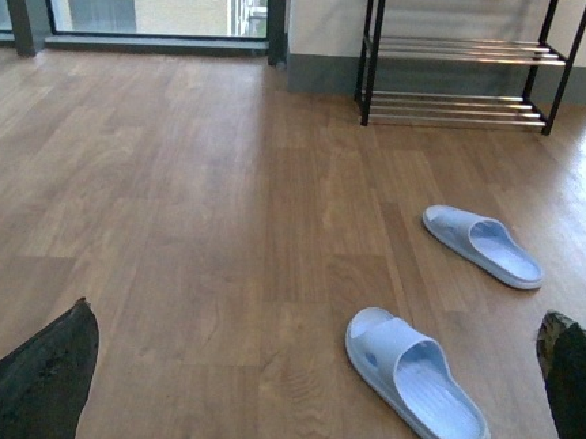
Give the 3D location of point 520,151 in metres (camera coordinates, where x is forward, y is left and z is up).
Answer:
(1.327, -0.545, 0.164)

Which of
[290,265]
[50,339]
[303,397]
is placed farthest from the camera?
[290,265]

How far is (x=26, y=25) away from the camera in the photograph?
1.823 metres

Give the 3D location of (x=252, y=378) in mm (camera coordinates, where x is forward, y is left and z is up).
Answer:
(707, 53, -206)

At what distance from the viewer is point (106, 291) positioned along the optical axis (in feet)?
2.707

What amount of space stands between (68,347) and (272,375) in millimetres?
656

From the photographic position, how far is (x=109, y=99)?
4.900ft

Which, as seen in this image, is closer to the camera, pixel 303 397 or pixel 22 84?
pixel 303 397

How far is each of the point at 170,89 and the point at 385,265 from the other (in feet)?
3.157

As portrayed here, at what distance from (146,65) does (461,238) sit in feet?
4.078

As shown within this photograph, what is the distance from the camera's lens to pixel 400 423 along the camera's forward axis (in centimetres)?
67.0

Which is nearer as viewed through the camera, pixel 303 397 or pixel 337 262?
pixel 303 397

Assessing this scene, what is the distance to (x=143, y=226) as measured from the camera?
0.975m

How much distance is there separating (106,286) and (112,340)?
4.65 inches

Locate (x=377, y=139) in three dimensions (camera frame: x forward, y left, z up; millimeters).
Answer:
(1349, -207, 198)

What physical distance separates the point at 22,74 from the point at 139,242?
3.449 ft

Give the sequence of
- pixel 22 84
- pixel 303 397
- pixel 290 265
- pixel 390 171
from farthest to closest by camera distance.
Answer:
pixel 22 84 → pixel 390 171 → pixel 290 265 → pixel 303 397

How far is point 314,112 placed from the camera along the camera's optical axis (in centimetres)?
147.7

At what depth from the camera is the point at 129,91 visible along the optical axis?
5.091 feet

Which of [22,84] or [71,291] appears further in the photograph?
[22,84]

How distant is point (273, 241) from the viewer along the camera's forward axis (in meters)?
0.959

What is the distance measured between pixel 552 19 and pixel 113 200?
127.9 cm

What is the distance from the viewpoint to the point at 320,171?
1189 millimetres
